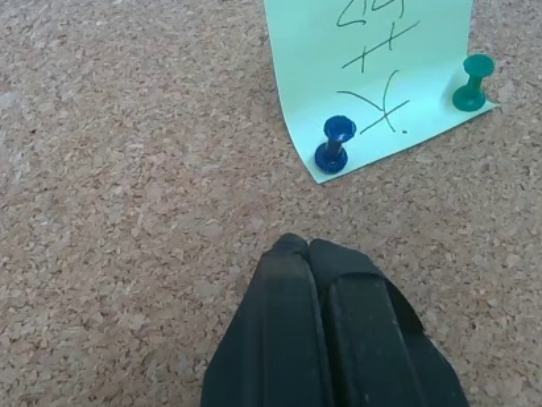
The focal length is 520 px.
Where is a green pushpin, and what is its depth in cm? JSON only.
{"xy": [474, 83], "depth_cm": 12.2}
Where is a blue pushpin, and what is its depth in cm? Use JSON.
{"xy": [335, 144], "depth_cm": 11.3}
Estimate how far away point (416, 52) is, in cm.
13.1
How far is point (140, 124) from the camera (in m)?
0.13
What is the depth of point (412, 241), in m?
0.11
